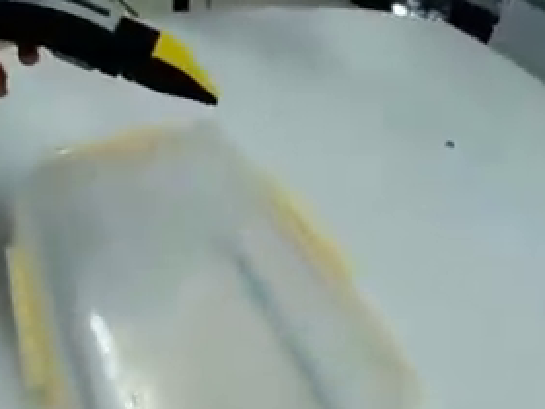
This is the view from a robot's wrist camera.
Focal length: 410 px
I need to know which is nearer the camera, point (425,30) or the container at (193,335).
The container at (193,335), I think.
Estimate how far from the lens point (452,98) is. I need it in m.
The camera is 0.506 m from point (452,98).
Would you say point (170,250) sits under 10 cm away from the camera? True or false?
False
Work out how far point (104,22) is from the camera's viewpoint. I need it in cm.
Estimated at 18.3 cm.
